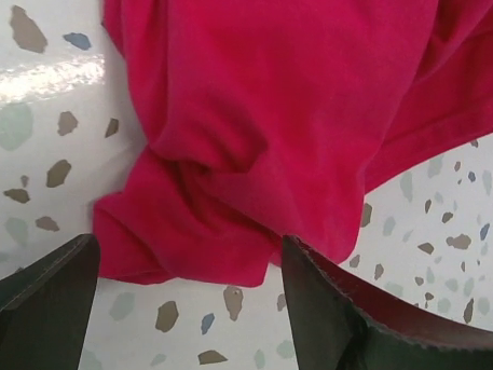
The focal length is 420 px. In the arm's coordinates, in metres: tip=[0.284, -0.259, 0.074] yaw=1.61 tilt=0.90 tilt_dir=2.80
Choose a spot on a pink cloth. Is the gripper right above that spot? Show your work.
Pink cloth: pixel (309, 52)
Where the gripper would land: (148, 225)
Gap right in the picture ≈ 0.062 m
Gap up in the picture ≈ 0.077 m
Picture right, in the arm's axes = (cos(yaw), sin(yaw)) = (cos(1.61), sin(1.61)) = (-0.039, 0.999)
Picture up, in the arm's axes = (-sin(yaw), cos(yaw)) = (-0.999, -0.039)
Move = gap right × picture right + gap up × picture up = 0.062 × (-0.039, 0.999) + 0.077 × (-0.999, -0.039) = (-0.079, 0.059) m
Goal = tip + move = (0.284, -0.259) + (-0.079, 0.059) = (0.205, -0.200) m
Distance to move = √((-0.079)² + 0.059²) = 0.099 m
Lined up (within 0.02 m)? 0.099 ≥ 0.02, so no
